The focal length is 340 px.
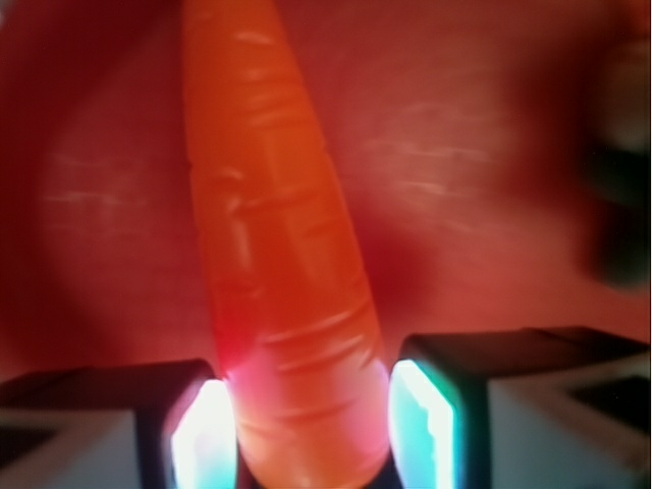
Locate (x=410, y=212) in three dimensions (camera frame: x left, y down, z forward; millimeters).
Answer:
(-25, -9, 85)

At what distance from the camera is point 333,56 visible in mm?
71

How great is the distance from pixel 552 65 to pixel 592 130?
21mm

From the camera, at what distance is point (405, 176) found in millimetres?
81

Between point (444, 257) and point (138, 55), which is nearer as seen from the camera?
point (138, 55)

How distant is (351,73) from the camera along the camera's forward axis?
7.3 centimetres

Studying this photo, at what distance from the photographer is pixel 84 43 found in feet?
0.219

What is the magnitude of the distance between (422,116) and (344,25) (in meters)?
0.026

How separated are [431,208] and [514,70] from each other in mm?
37

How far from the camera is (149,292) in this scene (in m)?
0.089

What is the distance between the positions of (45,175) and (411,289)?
97 mm

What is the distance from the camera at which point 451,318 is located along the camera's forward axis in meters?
0.097

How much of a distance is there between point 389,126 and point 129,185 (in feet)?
0.206

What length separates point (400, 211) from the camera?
85mm

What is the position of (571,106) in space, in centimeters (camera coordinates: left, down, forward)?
(-6.5, -3.6, 7.8)

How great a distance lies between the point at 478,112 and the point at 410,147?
1.8 centimetres

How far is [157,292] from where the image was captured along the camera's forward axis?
0.089 meters

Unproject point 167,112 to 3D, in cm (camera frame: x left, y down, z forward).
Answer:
(3.2, -3.1, 7.4)

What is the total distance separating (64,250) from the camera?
0.272 feet
